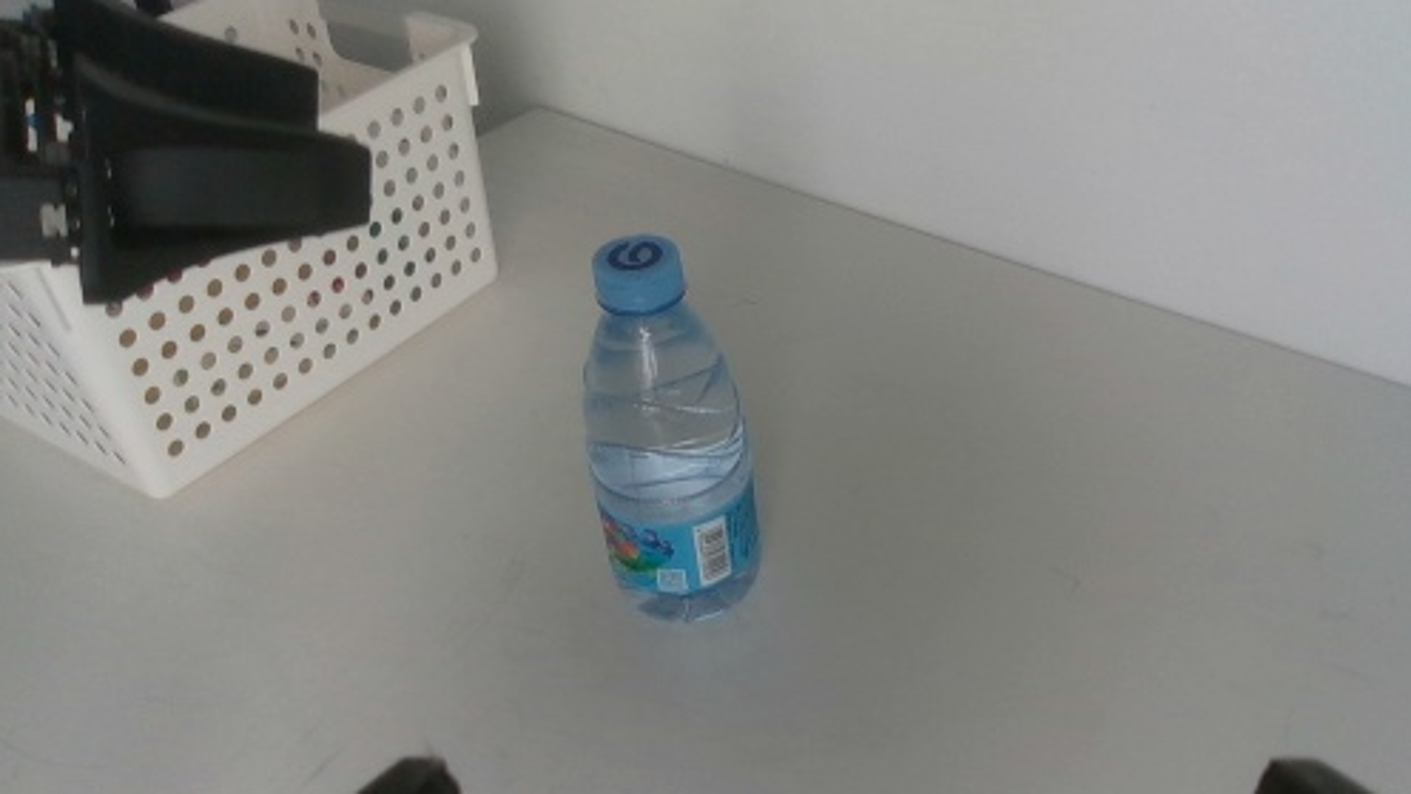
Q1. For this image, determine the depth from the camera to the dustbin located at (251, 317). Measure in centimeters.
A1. 61.6

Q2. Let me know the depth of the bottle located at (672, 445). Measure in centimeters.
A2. 47.6

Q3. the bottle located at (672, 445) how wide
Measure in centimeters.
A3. 6.1

